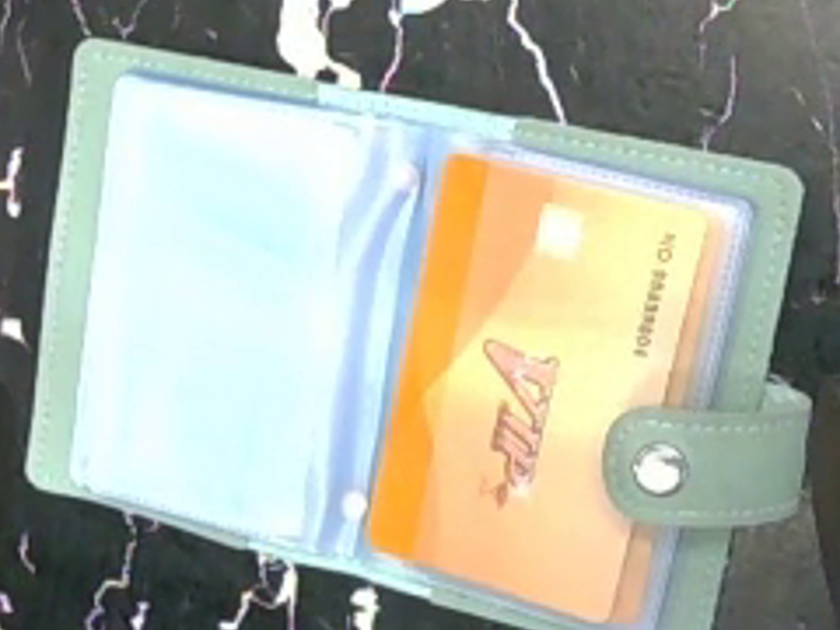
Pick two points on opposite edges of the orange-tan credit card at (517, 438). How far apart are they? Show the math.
Actual size ~ 8.6 cm
Edge pixels: (481, 586), (583, 178)
Size in pixels = sqrt((583 - 481)**2 + (586 - 178)**2) = 421 px
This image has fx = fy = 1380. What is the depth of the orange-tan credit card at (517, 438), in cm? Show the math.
Depth = focal length * actual size / size in pixels = 1380 * 8.6 / 421 = 28.2 cm
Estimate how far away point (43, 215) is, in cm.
31.6
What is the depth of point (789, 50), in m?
0.264
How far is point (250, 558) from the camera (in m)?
0.309
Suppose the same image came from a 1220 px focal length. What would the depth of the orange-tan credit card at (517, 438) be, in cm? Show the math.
Depth = focal length * actual size / size in pixels = 1220 * 8.6 / 421 = 24.9 cm
